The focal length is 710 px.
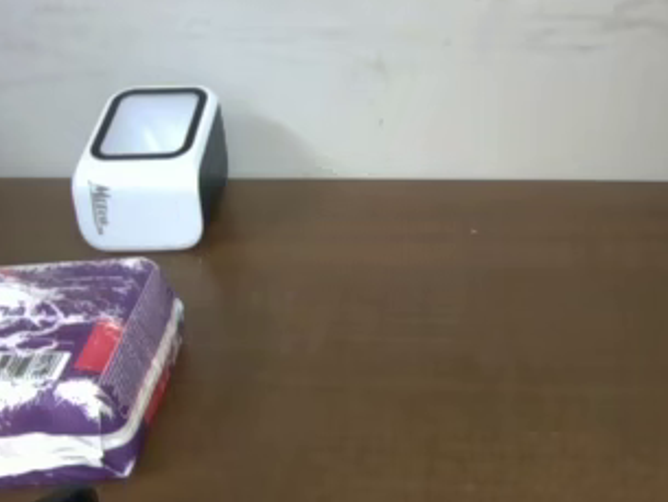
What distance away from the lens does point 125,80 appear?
25.22 inches

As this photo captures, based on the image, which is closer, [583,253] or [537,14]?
[583,253]

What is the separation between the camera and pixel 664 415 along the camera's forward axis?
337mm

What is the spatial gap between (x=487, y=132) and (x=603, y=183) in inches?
4.39

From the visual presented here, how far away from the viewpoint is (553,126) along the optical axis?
22.99 inches

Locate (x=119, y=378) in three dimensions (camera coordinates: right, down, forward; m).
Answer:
(-0.095, 0.058, 0.341)

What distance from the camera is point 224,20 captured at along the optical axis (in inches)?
23.53

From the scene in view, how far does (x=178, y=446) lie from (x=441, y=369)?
0.463ft

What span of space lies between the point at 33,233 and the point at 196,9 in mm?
218

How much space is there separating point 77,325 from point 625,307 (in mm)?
309

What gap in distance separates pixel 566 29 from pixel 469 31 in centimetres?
7.6

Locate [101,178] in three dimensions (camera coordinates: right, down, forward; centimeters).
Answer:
(-15.8, -5.0, 52.9)

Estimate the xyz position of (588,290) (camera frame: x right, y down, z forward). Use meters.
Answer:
(0.167, 0.026, 0.447)

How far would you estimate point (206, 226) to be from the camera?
0.553 meters

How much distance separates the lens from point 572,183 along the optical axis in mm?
599

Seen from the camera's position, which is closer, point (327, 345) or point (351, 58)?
point (327, 345)

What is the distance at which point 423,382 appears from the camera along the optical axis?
0.382 metres

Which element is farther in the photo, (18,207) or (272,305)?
(18,207)

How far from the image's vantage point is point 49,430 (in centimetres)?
32.7

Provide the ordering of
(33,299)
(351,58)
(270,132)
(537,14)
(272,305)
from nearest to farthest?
(33,299) < (272,305) < (537,14) < (351,58) < (270,132)

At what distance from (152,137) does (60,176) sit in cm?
18.9

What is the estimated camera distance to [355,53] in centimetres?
58.8

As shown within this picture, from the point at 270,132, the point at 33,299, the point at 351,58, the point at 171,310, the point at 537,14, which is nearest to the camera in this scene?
the point at 33,299
